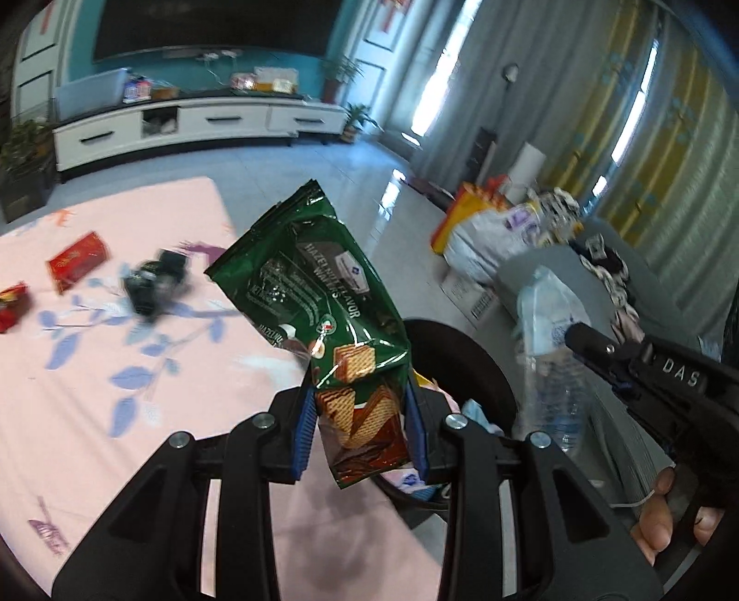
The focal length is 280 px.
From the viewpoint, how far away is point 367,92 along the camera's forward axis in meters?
2.049

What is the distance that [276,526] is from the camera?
156 mm

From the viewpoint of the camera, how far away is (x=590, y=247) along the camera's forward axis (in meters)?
0.876

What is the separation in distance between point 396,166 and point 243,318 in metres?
2.240

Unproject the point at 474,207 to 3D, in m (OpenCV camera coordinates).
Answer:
(0.504, -0.395, 1.121)

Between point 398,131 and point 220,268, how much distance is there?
2.988 meters

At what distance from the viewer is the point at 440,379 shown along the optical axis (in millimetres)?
375

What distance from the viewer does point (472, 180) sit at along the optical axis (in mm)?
1626

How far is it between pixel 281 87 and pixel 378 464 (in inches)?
87.26

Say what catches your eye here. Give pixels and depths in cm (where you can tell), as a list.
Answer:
- red box (76, 261)
- pink tablecloth (116, 416)
- crumpled black wrapper (155, 282): 22.4 cm
- red wrapper (12, 308)
- black trash bin (467, 361): 35.6 cm
- green wafer bag (319, 287): 10.4 cm

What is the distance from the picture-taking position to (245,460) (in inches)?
2.35

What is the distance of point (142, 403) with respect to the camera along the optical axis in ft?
0.595

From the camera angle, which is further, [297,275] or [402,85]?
[402,85]

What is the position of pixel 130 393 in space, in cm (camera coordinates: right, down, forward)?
(-20.2, 8.4, 18.1)

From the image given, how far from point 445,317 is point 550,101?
160.7cm

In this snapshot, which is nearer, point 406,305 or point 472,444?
point 472,444

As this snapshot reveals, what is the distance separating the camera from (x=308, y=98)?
5.599 feet

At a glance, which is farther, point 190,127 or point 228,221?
point 190,127
